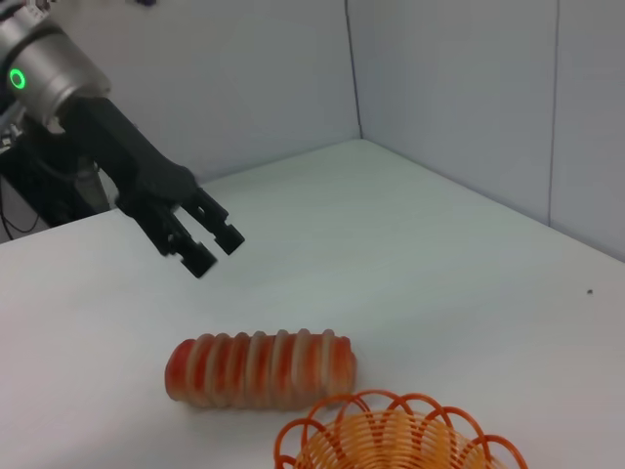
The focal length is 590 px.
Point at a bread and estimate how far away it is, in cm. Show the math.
Pixel: (259, 365)
Endpoints: (165, 377), (356, 366)
Apparent size = √((356 − 165)² + (377 − 366)²) = 191 px
Physical size ≈ 14.5 cm
Distance from the camera = focal length × physical size ÷ apparent size = 590 × 14.5 ÷ 191 = 44.8 cm
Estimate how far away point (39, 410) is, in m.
0.484
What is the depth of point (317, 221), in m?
0.704
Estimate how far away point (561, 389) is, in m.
0.411
